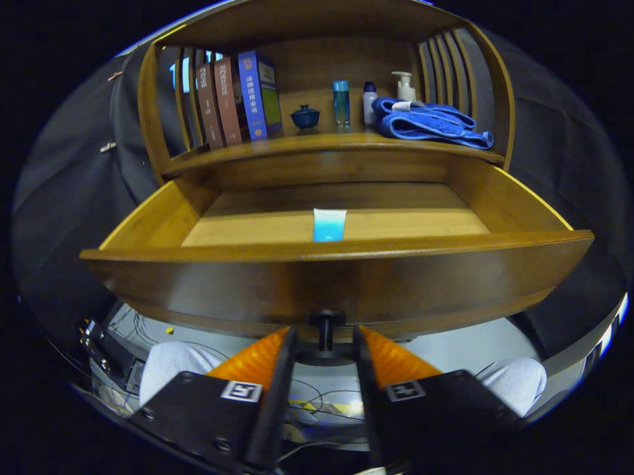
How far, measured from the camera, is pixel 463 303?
4.88 inches

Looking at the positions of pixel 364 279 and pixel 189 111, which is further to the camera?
pixel 189 111

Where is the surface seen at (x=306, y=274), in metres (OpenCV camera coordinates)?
(-0.006, 0.022, 0.110)

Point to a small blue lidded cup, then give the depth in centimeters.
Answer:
[305,117], 41.4 centimeters

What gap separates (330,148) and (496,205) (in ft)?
0.846

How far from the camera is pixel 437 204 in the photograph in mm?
329

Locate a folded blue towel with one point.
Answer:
[430,122]

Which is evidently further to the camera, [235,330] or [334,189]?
[334,189]

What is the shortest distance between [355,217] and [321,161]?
0.505ft

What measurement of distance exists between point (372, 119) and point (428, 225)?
328mm

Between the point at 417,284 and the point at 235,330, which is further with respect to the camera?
the point at 235,330

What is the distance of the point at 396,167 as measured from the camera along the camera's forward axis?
0.380m

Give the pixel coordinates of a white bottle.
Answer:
[369,102]

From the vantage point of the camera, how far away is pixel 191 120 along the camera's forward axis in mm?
328

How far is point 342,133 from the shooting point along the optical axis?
1.067 feet

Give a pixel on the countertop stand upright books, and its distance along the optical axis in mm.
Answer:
[236,99], 343 mm

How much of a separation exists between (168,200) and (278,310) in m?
0.286

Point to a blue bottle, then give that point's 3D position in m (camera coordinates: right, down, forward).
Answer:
[341, 102], at (0.051, -0.360, 0.405)

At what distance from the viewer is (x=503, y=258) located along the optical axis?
95 mm

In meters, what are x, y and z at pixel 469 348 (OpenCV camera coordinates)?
(0.621, 0.518, 0.602)

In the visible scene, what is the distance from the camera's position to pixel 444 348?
63.9 centimetres

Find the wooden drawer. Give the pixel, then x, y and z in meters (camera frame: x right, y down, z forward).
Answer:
(335, 284), at (0.010, 0.029, 0.114)

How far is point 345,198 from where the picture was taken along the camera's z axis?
14.30 inches
